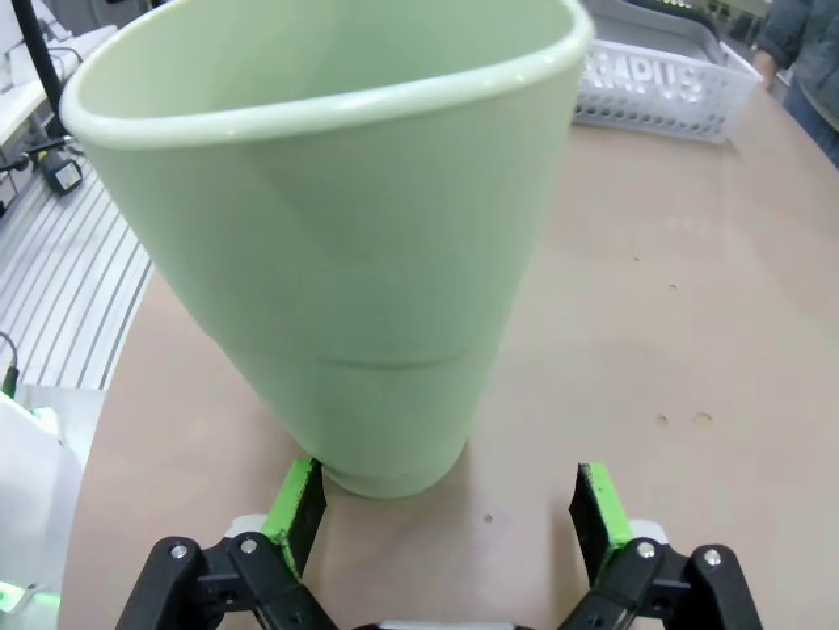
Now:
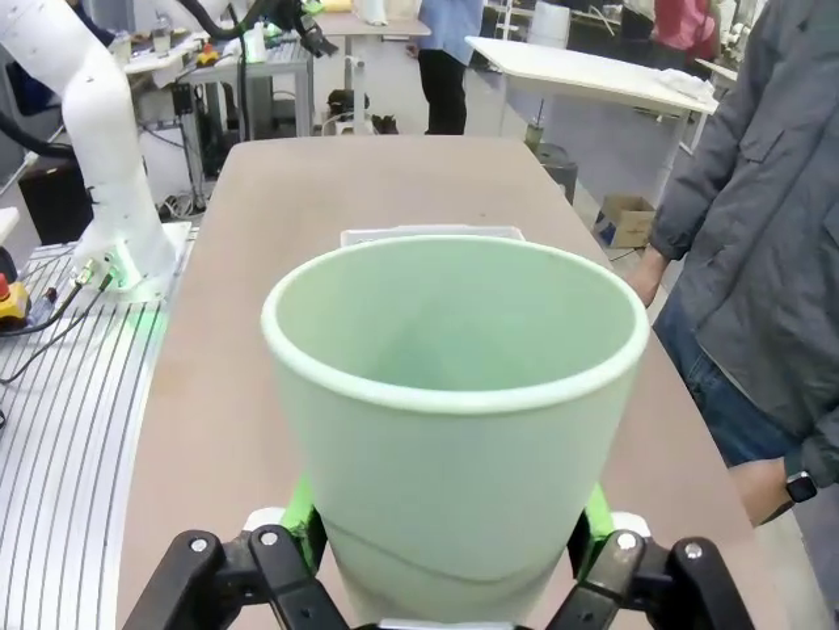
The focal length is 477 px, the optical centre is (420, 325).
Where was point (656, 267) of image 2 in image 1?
[768, 67]
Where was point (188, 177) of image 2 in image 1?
hidden
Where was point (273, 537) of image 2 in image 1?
on the gripper
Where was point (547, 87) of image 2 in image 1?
out of view
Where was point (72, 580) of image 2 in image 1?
[122, 303]
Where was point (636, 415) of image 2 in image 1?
[777, 140]
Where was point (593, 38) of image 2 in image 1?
out of view
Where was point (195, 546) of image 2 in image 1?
on the gripper
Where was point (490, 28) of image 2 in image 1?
out of view
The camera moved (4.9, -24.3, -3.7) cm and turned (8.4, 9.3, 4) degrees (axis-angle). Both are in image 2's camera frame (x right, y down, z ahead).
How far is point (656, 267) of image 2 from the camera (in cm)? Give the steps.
Same point in image 1: (768, 67)
Lens distortion: too large to triangulate
Estimated depth ≈ 67.5 cm
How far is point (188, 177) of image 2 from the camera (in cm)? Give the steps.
Same point in image 1: hidden, so can't triangulate
Estimated depth ≈ 212.3 cm
